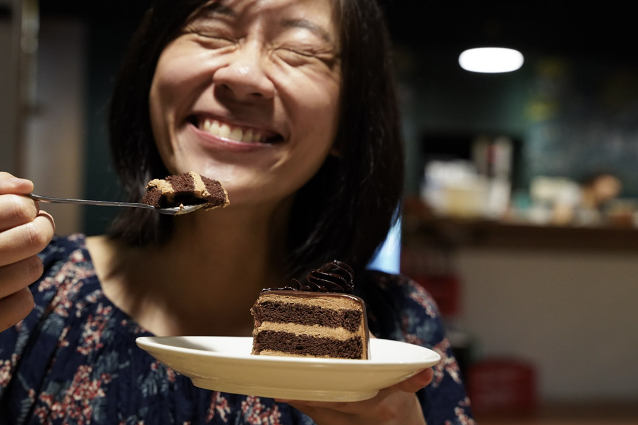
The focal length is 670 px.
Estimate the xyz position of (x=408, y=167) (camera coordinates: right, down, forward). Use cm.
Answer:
(140, -70, 1057)

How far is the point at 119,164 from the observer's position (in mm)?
1636

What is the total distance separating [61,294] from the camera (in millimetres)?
1512

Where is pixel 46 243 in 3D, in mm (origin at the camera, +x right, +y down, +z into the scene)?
(-399, 46, 983)

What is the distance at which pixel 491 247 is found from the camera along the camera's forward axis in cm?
673

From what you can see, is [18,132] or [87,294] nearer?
[87,294]

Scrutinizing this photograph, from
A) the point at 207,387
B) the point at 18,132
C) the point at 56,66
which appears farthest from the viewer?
the point at 56,66

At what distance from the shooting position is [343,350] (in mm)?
1292

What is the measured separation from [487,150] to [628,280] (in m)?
4.14

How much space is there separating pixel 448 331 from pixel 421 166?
491 centimetres

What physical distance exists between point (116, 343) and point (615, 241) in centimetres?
645

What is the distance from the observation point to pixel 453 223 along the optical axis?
6523mm

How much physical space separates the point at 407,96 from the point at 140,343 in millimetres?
9822

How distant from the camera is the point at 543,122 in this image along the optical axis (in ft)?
36.1

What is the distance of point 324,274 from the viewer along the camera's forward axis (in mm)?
1332

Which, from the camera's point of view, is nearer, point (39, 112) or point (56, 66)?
point (39, 112)

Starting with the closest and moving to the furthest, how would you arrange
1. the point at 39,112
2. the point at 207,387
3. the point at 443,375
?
the point at 207,387, the point at 443,375, the point at 39,112

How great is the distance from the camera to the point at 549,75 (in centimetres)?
1094

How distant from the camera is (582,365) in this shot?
6.84 meters

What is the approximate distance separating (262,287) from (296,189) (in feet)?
0.84

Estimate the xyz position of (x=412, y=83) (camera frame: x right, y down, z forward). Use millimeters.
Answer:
(1440, -2003, 10415)

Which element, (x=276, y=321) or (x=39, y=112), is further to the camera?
(x=39, y=112)

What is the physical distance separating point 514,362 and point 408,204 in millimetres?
1791
